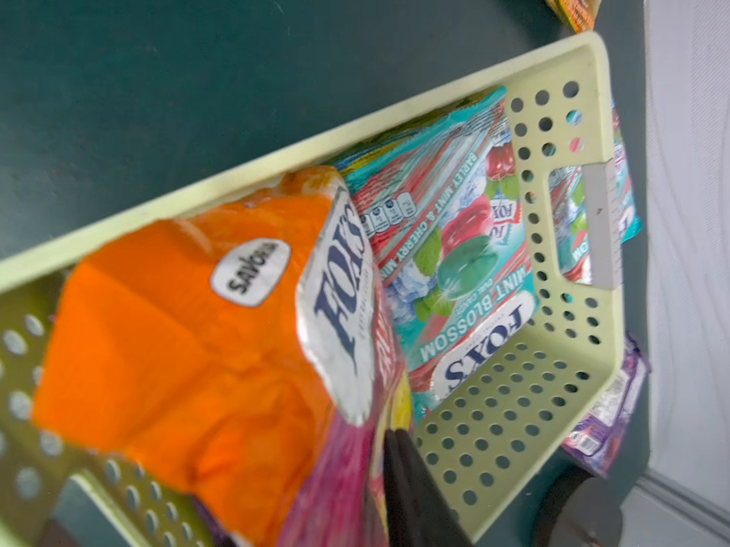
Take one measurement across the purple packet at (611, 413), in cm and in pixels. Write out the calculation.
Actual span ≈ 13.9 cm
Edge pixels: (581, 464), (643, 360)
Span in the image = √((643 − 581)² + (464 − 360)²) = 121 px
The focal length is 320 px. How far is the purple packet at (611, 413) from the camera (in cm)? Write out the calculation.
Depth = focal length × actual span ÷ span in the image = 320 × 13.9 ÷ 121 = 36.8 cm
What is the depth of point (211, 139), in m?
0.178
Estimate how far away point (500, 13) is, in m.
0.263
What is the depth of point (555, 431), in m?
0.230
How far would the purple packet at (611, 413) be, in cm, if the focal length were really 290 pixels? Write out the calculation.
Depth = focal length × actual span ÷ span in the image = 290 × 13.9 ÷ 121 = 33.3 cm
